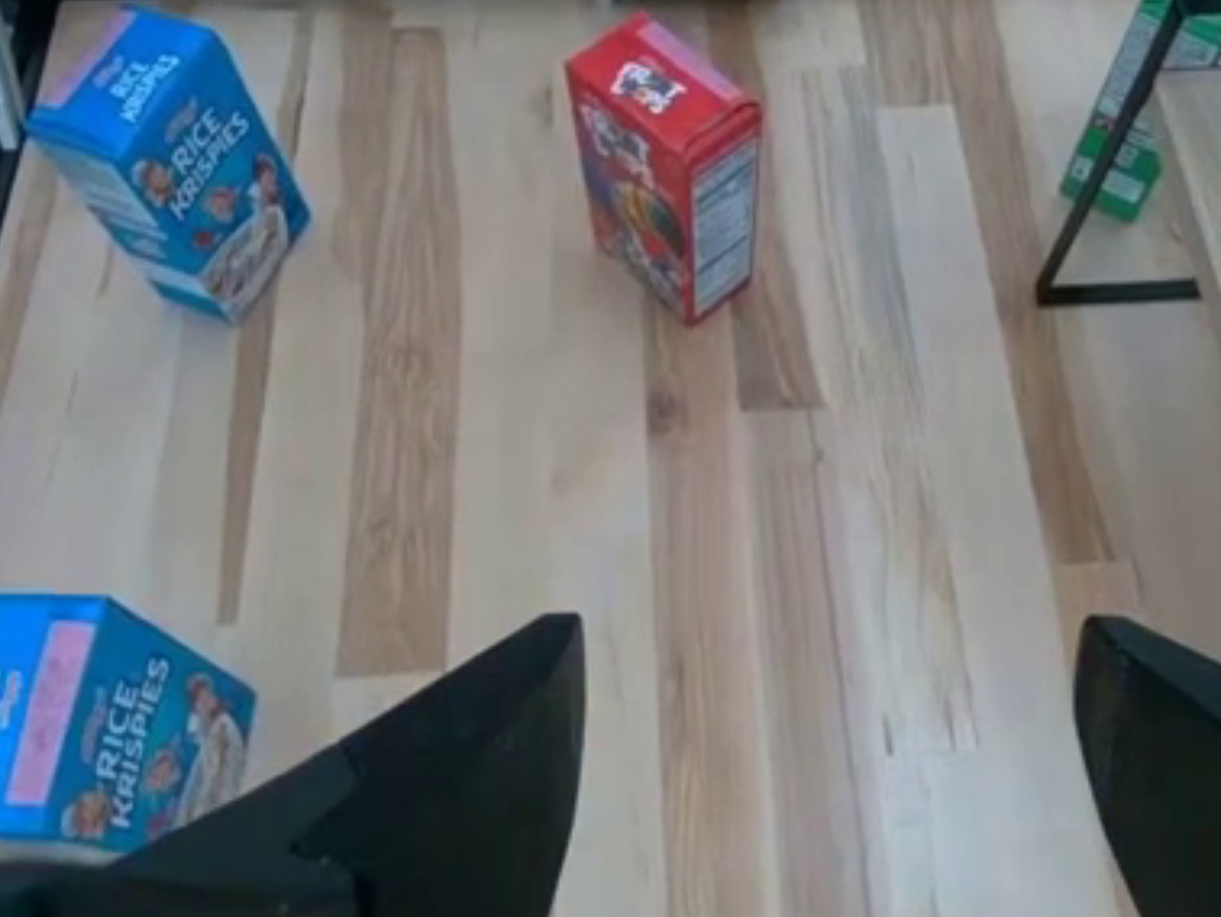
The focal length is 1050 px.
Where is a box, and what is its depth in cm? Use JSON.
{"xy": [150, 127], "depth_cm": 40.9}
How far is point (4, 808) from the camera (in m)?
0.297
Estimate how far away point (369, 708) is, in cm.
43.4
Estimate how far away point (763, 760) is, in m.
0.429
